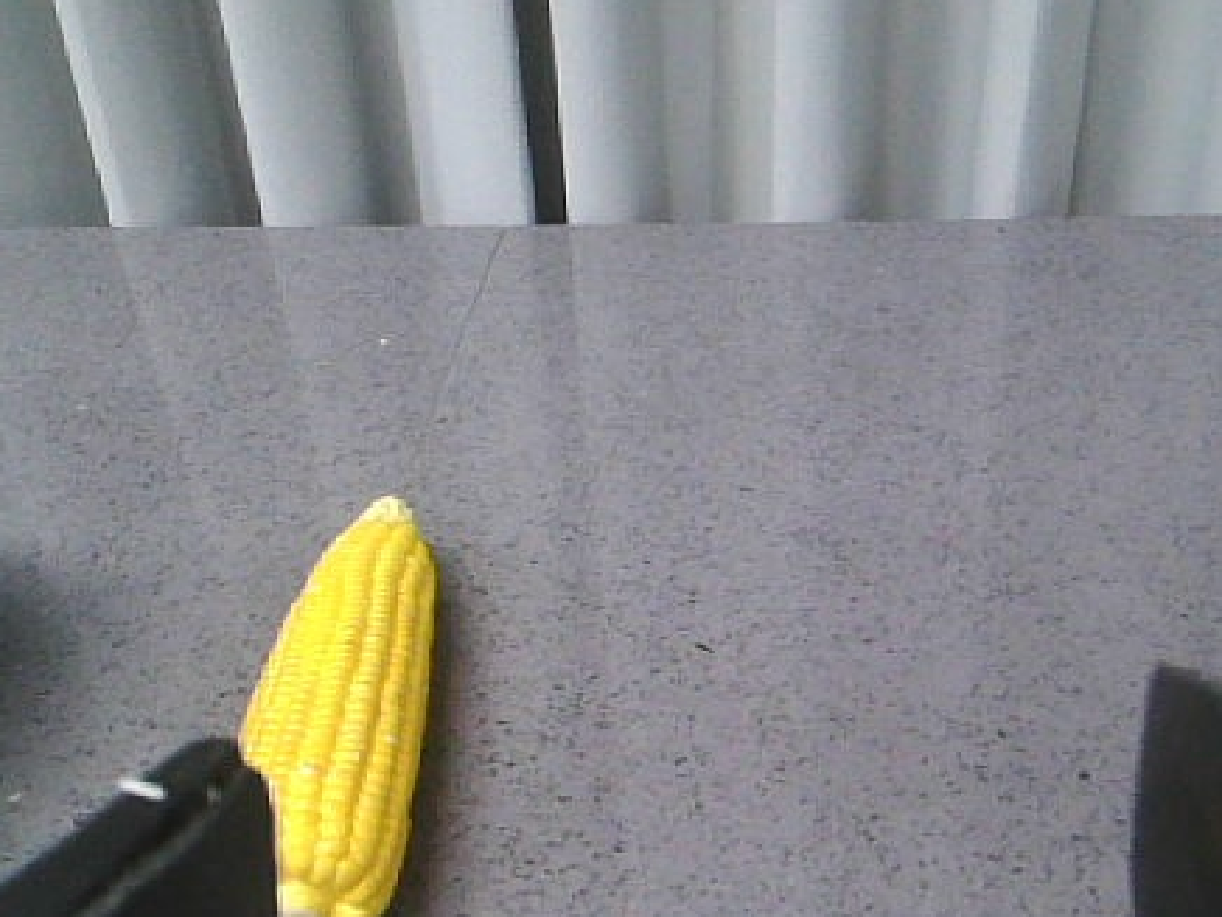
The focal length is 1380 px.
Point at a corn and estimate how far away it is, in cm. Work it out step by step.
Position in the image: (337, 713)
Opposite edges: (246, 715), (418, 740)
Span in the image = √((418 − 246)² + (740 − 715)²) = 174 px
Actual span ≈ 4.6 cm
Depth = focal length × actual span / span in the image = 1380 × 4.6 / 174 = 36.5 cm
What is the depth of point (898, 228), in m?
0.75
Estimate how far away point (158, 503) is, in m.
0.54
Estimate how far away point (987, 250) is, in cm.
72.4
